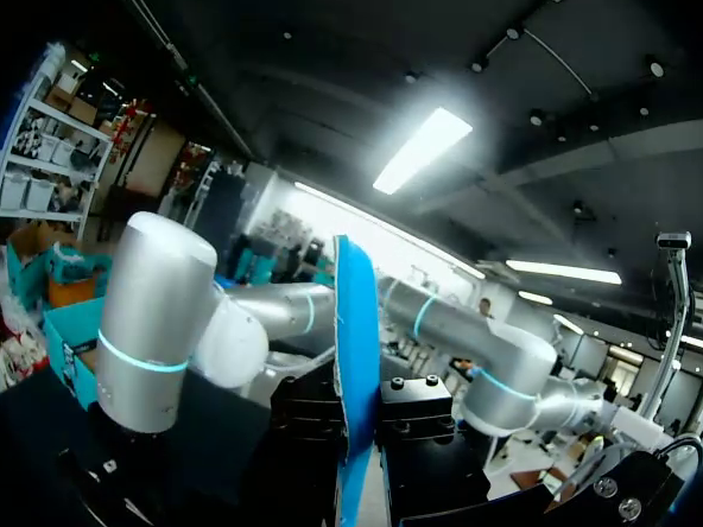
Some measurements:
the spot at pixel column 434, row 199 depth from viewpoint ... 3.73 meters
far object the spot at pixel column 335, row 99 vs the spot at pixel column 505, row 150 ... The spot at pixel column 335, row 99
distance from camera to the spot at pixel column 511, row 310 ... 5.01 meters
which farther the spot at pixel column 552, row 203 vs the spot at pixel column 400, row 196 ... The spot at pixel column 400, row 196
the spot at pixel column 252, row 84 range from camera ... 2.96 meters
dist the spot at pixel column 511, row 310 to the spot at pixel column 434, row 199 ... 3.49 meters
